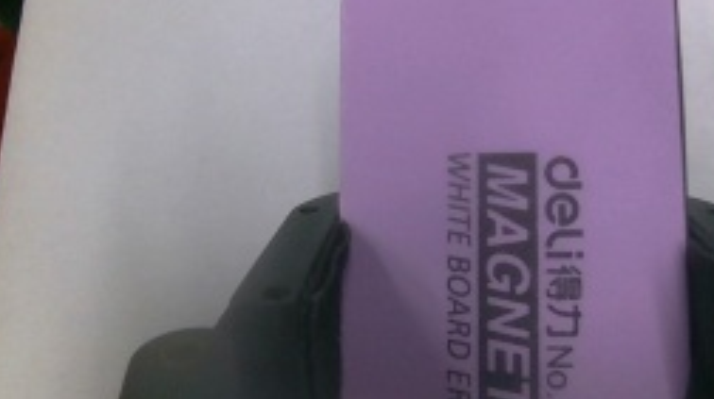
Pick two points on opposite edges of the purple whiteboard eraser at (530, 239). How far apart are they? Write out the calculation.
Real size ≈ 4.6 cm
Edges: (352, 239), (684, 239)
Size in pixels = 684 - 352 = 332 px
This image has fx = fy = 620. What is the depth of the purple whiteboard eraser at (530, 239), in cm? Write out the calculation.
Depth = focal length × real size / size in pixels = 620 × 4.6 / 332 = 8.6 cm
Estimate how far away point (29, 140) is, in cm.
15.9
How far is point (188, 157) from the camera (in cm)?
15.4
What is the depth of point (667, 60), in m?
0.083
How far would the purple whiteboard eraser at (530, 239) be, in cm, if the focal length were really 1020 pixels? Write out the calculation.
Depth = focal length × real size / size in pixels = 1020 × 4.6 / 332 = 14.1 cm
